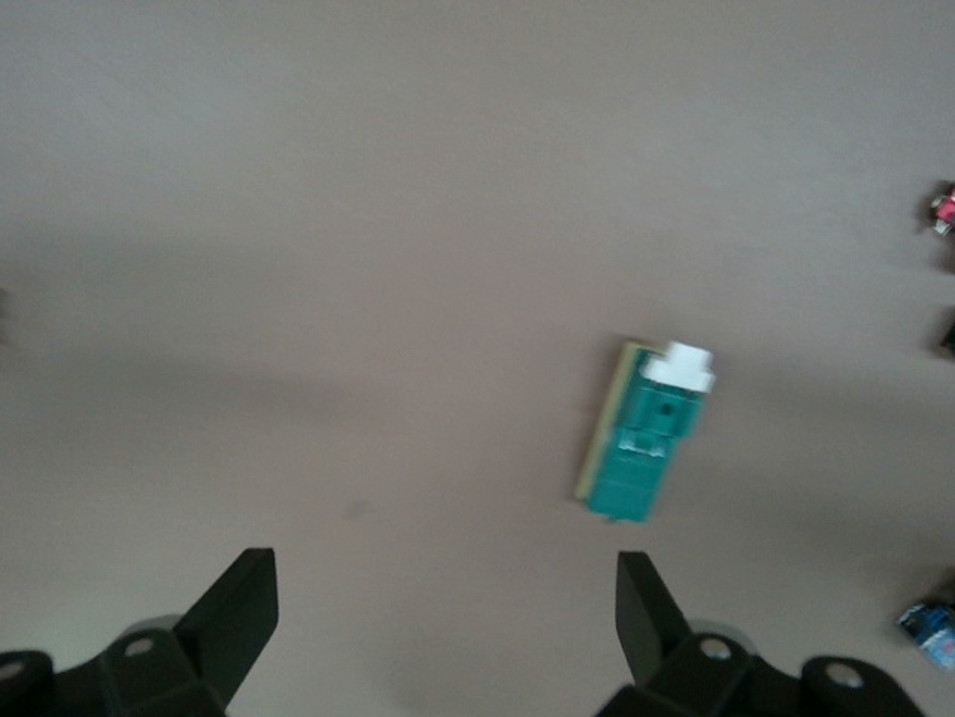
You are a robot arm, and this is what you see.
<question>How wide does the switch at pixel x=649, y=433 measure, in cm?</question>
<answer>5.6 centimeters</answer>
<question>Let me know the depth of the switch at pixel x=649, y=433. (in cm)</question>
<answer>36.9 centimeters</answer>
